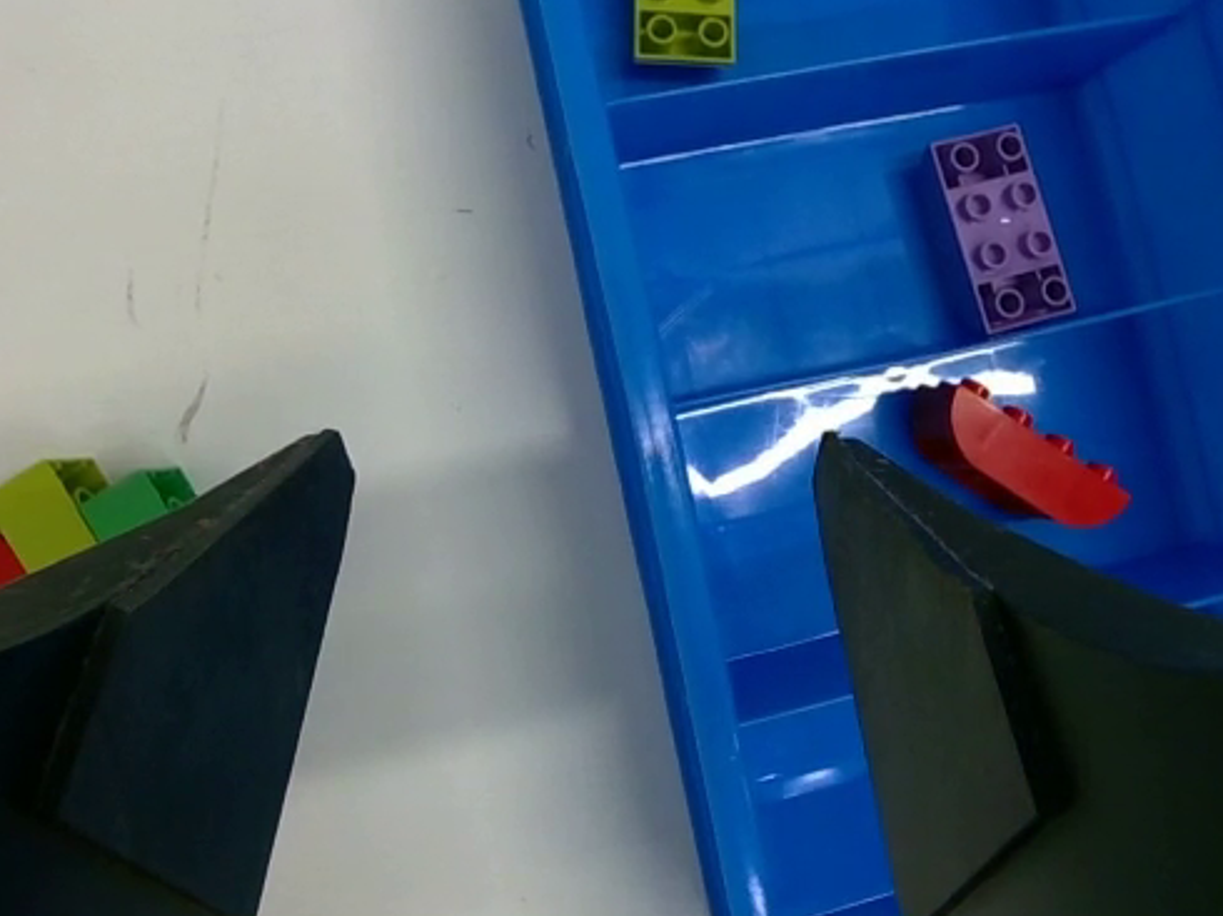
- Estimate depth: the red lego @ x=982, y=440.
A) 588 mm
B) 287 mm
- B
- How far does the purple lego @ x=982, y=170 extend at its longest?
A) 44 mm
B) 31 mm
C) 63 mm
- C
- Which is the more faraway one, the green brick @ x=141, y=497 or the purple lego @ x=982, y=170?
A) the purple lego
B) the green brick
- A
